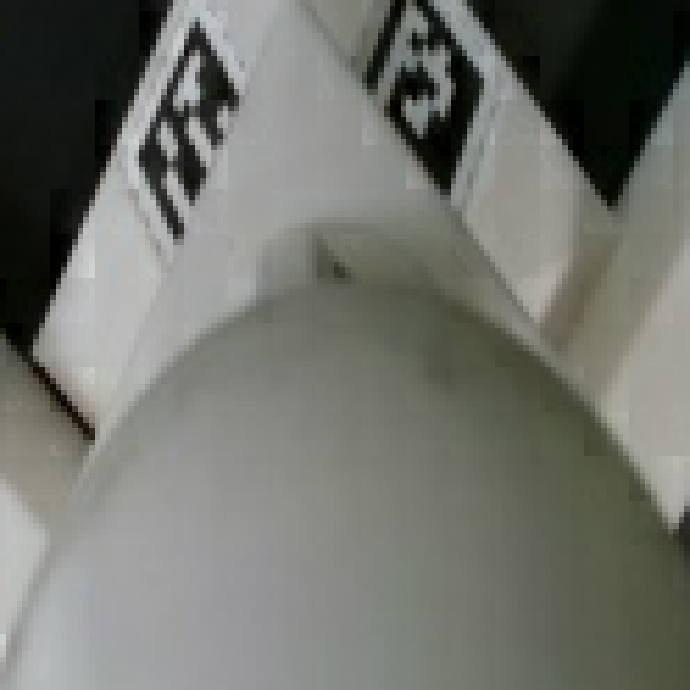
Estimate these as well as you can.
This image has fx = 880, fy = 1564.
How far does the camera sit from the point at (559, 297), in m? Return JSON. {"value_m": 0.178}
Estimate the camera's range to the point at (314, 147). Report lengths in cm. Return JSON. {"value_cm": 12.0}
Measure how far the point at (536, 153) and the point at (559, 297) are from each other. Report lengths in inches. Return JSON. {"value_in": 0.7}
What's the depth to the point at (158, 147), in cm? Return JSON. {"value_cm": 16.8}
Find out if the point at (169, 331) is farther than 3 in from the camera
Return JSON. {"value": true}
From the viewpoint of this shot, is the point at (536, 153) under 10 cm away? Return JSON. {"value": false}
